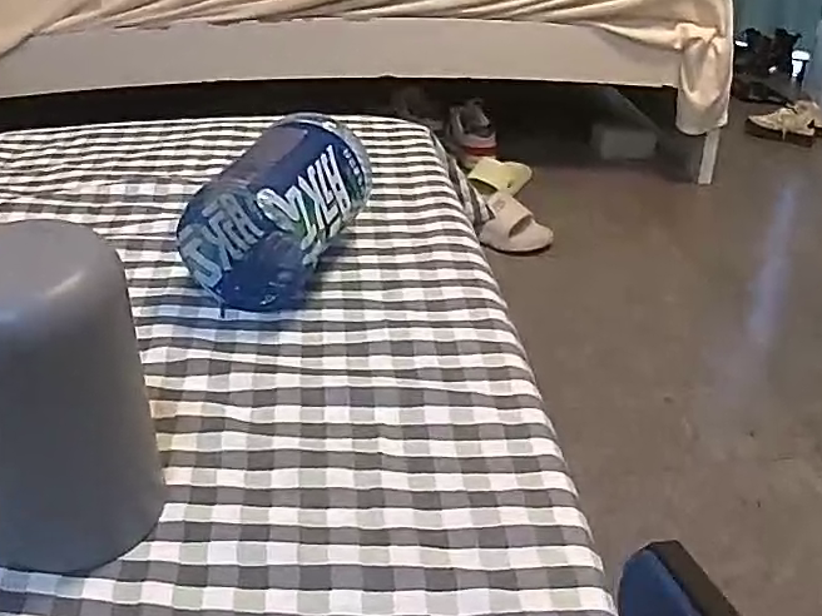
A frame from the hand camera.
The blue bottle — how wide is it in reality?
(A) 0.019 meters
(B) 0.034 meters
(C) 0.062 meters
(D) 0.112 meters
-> C
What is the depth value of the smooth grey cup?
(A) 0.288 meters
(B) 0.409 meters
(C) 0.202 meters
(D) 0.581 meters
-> C
